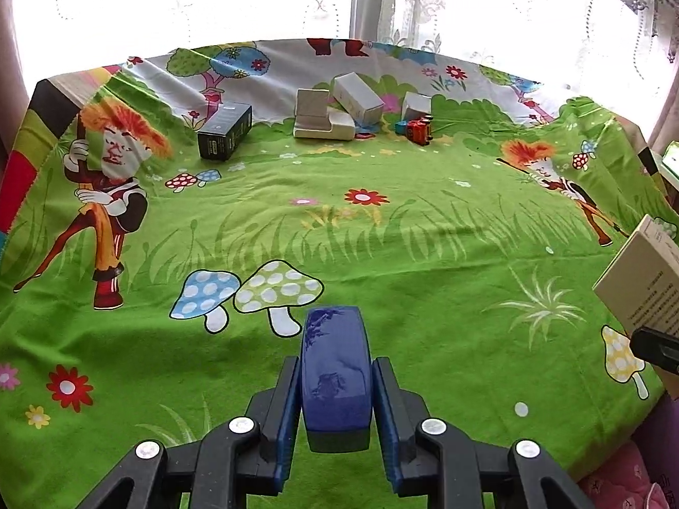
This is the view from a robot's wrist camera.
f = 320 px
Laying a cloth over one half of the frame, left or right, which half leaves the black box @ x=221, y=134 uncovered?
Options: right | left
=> right
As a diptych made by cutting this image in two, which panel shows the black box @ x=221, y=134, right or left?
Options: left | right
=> left
